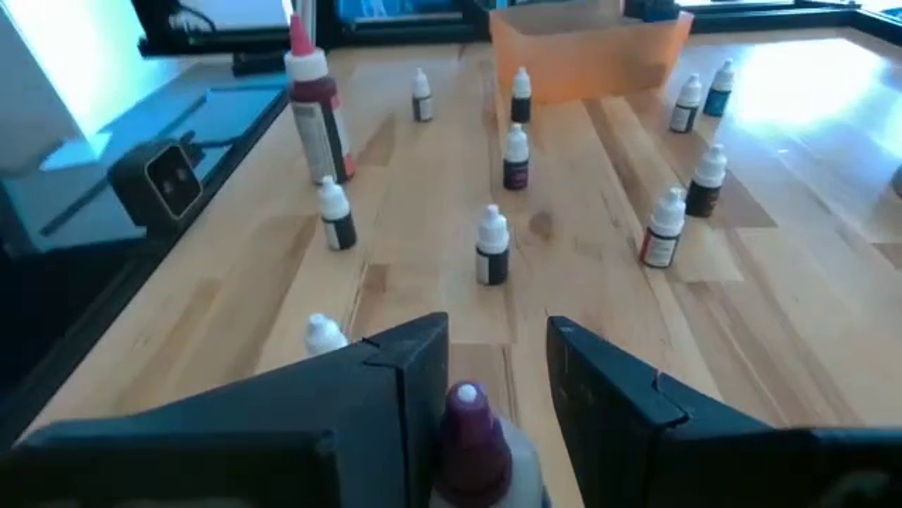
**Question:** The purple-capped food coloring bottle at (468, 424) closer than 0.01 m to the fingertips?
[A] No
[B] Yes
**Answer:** A

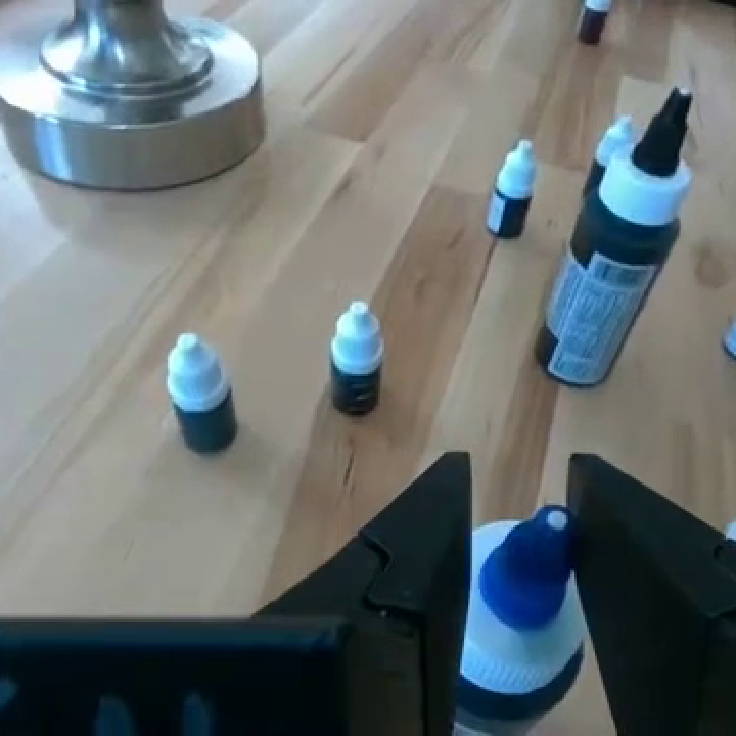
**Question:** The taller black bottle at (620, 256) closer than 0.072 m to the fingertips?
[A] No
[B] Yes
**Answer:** A

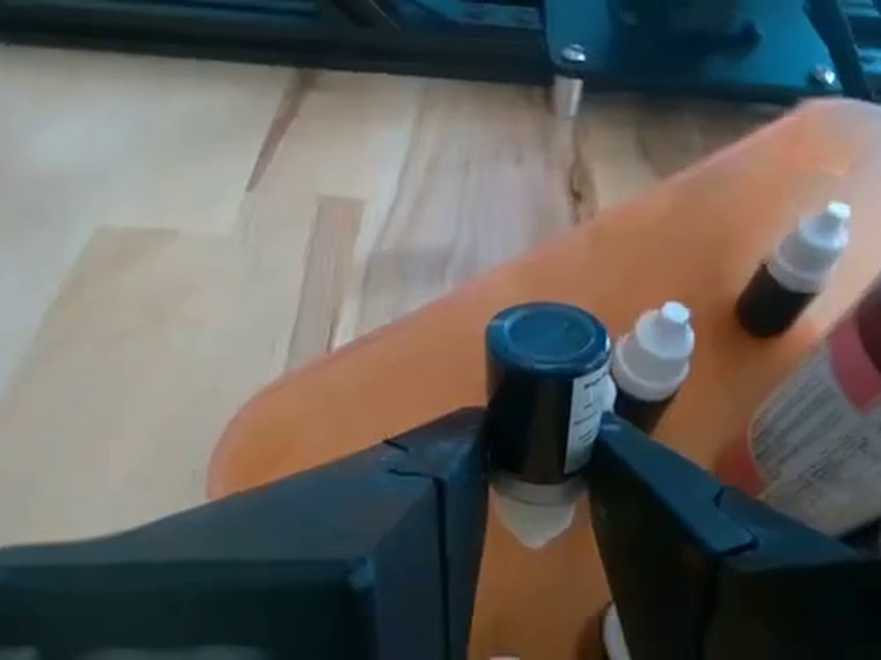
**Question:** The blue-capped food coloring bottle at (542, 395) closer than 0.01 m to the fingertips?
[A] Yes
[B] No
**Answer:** B

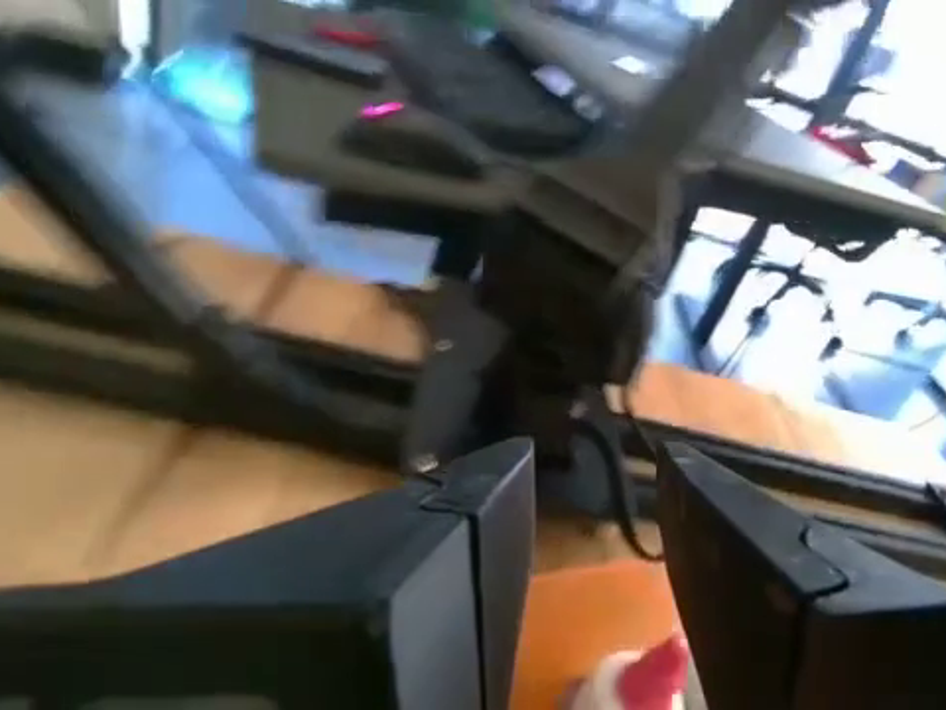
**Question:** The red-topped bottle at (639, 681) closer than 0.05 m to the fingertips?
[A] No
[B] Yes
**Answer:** A

